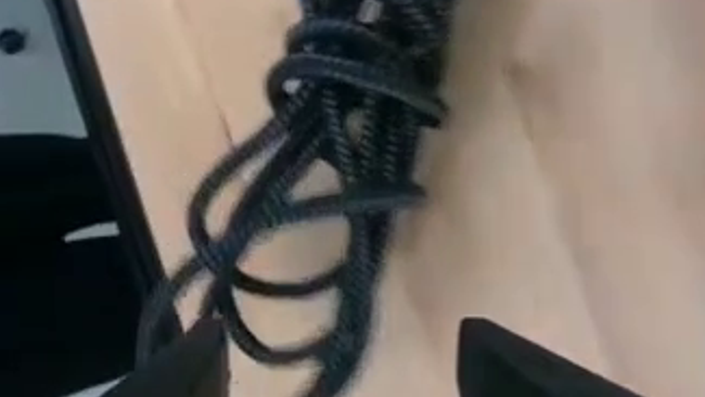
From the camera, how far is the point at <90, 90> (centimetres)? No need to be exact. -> Depth: 28 cm.
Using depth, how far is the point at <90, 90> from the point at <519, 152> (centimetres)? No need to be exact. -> Just about 18 cm.
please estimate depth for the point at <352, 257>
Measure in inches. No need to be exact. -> The depth is 7 in.
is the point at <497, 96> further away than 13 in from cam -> Nope.
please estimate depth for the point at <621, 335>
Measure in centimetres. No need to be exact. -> Close to 17 cm.
